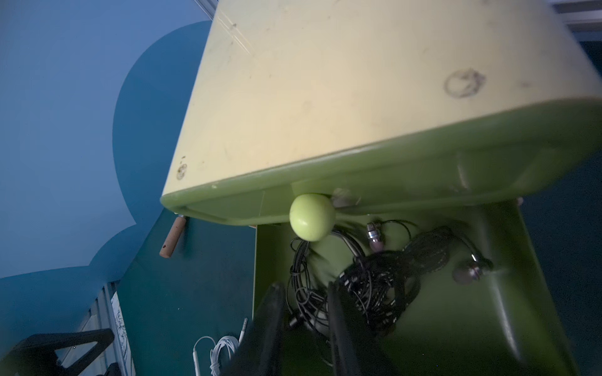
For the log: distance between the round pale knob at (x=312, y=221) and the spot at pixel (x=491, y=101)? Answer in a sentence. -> The estimated distance from the spot at pixel (x=491, y=101) to the round pale knob at (x=312, y=221) is 7.3 cm.
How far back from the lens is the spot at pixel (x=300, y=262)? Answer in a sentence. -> From where the picture was taken, the spot at pixel (x=300, y=262) is about 20.9 cm away.
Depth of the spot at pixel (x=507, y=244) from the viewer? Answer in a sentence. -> Looking through the camera, the spot at pixel (x=507, y=244) is about 13.7 cm away.
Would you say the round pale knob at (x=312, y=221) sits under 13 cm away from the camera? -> yes
